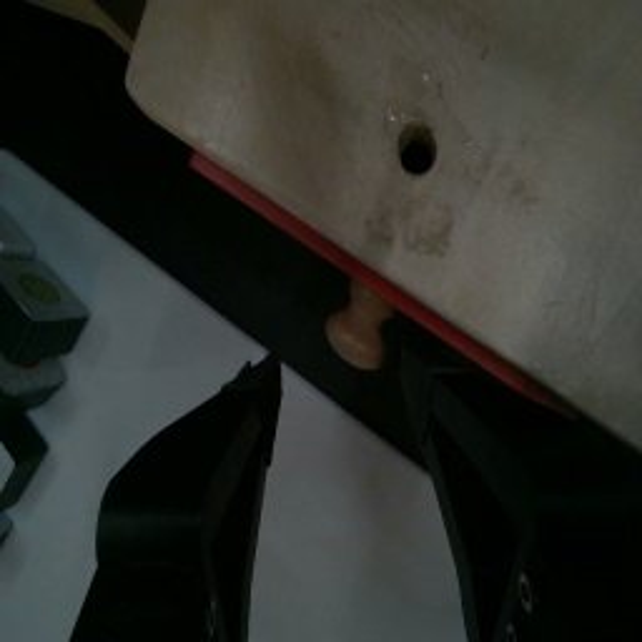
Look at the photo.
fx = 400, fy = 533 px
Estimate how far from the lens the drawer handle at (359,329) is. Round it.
The drawer handle at (359,329) sits about 6 inches away.
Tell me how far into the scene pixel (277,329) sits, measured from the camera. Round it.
About 9 inches from the camera.
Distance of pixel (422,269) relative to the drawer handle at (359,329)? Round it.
Straight line: 2 inches.
